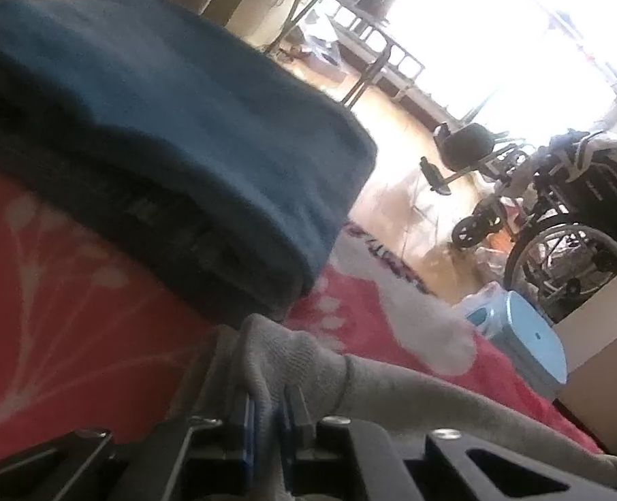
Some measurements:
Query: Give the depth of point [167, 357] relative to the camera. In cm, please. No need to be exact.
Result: It's roughly 20cm from the lens.
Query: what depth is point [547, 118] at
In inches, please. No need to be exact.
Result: Looks like 103in.
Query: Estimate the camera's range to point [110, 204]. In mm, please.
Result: It's about 209mm away.
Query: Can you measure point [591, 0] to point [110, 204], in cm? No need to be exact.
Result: They're about 300cm apart.
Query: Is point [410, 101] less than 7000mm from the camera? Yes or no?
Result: yes
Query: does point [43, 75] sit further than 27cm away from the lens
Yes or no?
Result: no
